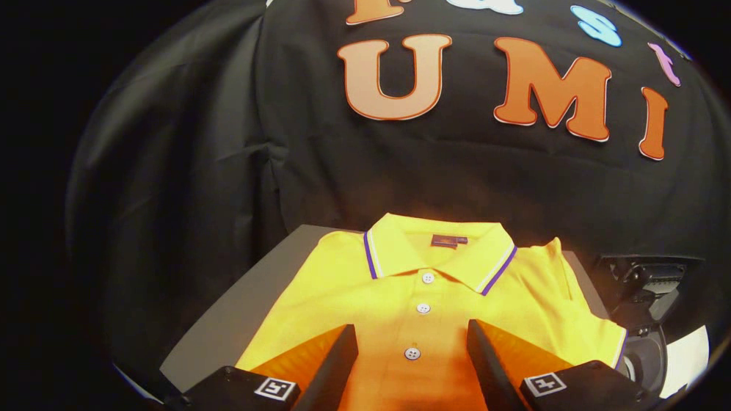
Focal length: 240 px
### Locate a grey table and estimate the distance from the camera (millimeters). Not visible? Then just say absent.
(230, 325), 210mm

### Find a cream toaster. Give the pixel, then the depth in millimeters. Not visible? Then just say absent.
absent

